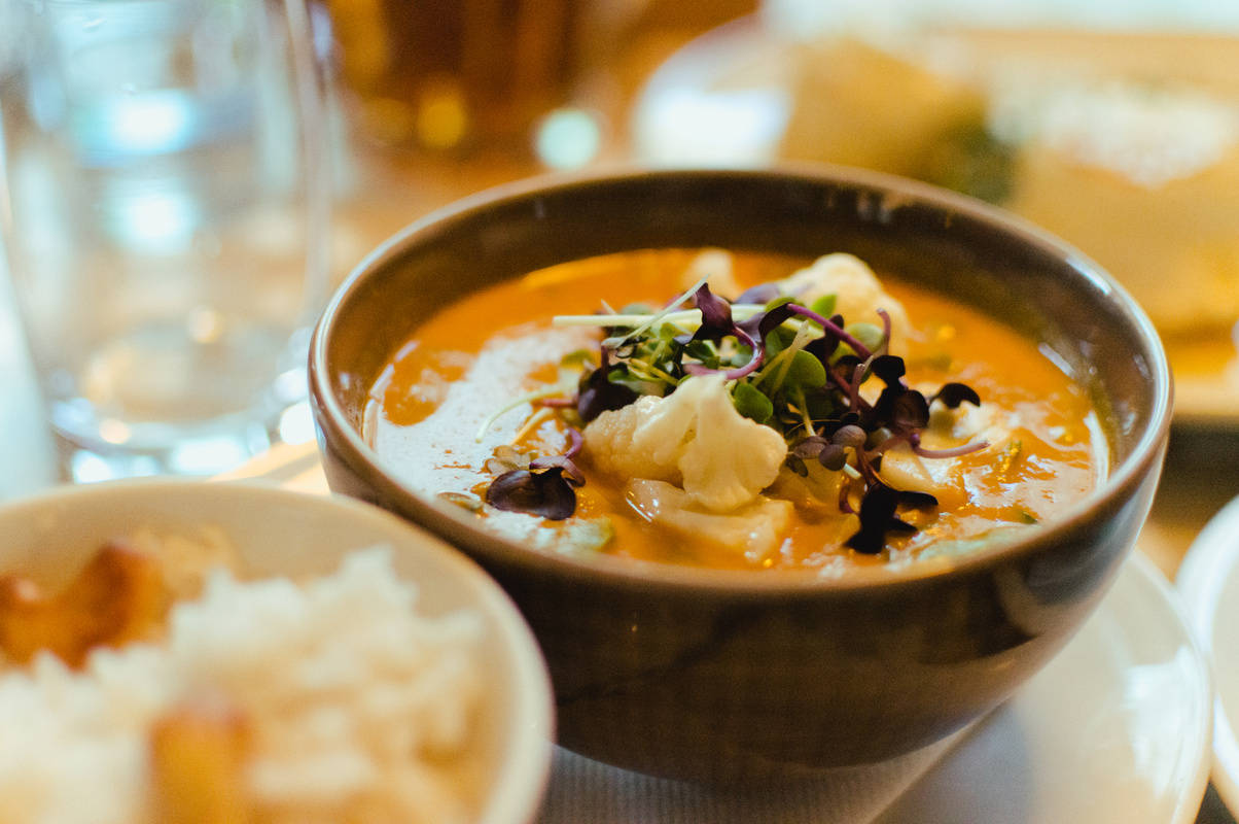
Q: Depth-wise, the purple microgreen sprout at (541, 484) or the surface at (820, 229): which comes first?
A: the purple microgreen sprout at (541, 484)
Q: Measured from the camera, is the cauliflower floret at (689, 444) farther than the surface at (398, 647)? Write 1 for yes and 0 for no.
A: 1
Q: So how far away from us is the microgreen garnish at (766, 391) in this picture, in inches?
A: 13.2 inches
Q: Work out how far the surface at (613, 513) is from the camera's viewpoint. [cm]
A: 31.6 centimeters
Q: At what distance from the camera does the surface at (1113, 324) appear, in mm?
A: 351 millimeters
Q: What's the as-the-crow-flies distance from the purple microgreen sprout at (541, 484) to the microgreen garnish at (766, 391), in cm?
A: 5.2 centimeters
